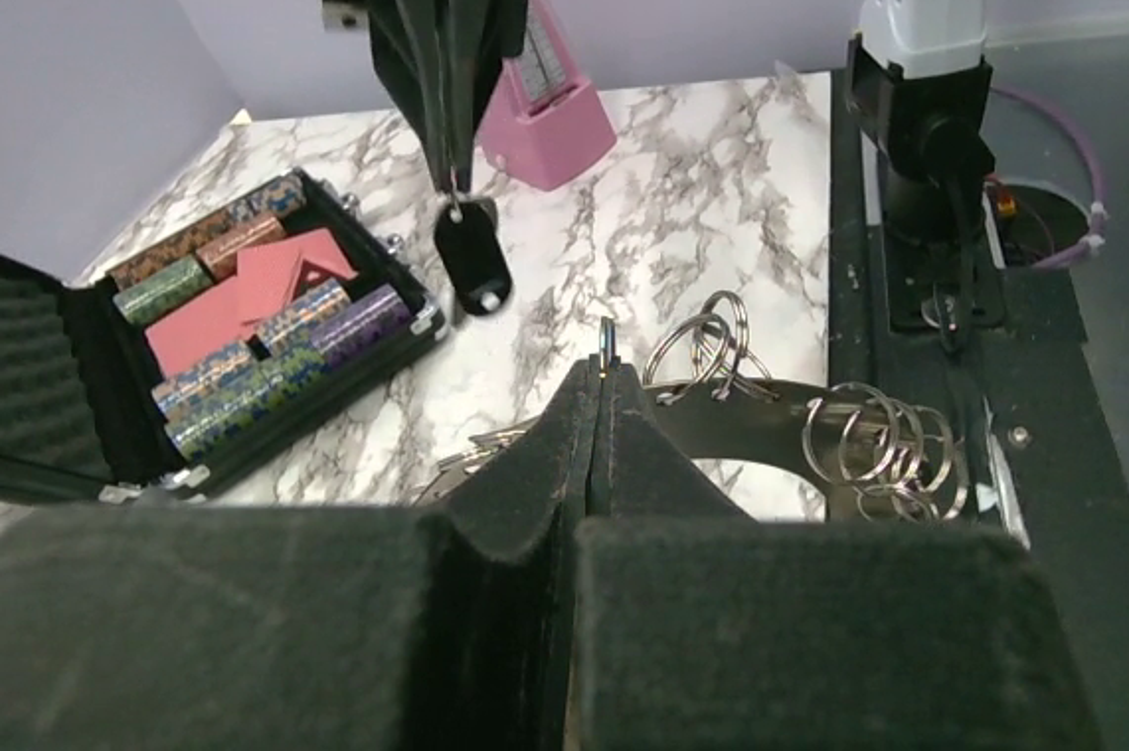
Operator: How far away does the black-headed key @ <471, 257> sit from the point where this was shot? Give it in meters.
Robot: 0.278 meters
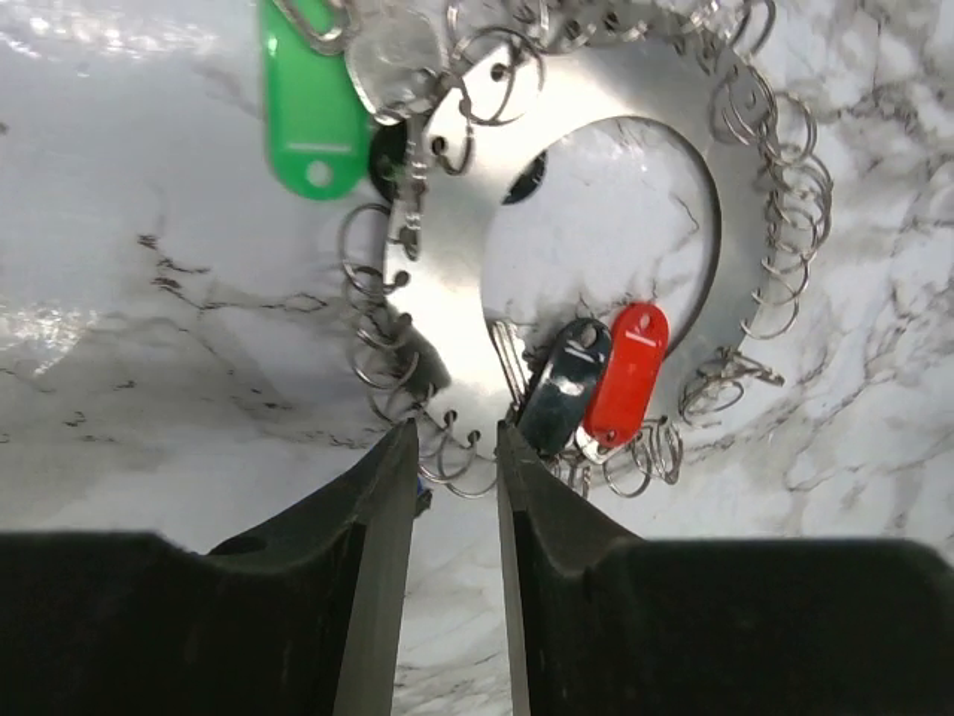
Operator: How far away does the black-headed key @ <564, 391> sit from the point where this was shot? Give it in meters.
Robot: 0.181 meters
